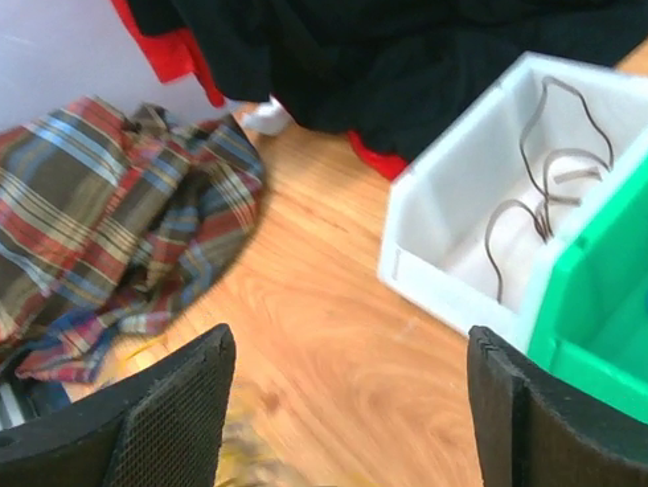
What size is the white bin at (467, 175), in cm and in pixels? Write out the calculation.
Physical size: about 18.8 cm
Edge pixels: (429, 311), (595, 66)
Size in the image = sqrt((595 - 429)^2 + (311 - 66)^2) = 296 px
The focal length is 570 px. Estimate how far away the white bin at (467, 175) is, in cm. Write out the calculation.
Depth = focal length * physical size / size in the image = 570 * 18.8 / 296 = 36.2 cm
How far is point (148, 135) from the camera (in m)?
0.498
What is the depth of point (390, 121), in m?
0.488
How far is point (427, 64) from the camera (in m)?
0.511
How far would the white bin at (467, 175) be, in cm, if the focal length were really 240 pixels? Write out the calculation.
Depth = focal length * physical size / size in the image = 240 * 18.8 / 296 = 15.2 cm
